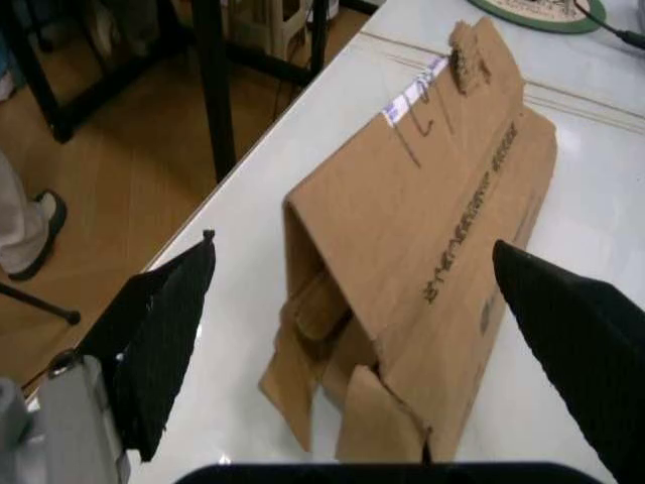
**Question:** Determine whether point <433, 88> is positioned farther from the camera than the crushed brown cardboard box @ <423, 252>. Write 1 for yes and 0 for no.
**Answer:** 1

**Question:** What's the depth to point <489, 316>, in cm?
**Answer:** 14.8

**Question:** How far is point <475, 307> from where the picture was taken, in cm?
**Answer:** 14.0

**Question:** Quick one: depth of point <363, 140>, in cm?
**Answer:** 13.5

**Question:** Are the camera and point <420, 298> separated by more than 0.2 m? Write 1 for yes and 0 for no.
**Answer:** 0

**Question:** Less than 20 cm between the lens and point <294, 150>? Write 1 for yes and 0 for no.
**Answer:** 0

